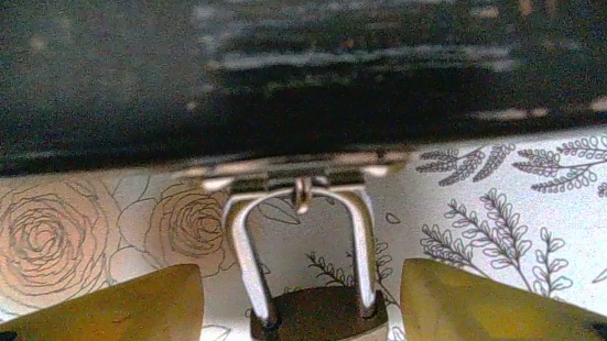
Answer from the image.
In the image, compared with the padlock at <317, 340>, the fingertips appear higher.
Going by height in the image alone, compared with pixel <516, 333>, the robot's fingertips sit higher.
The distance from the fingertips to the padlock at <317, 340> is 16 millimeters.
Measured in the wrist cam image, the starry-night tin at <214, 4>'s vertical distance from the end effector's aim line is 65 millimeters up.
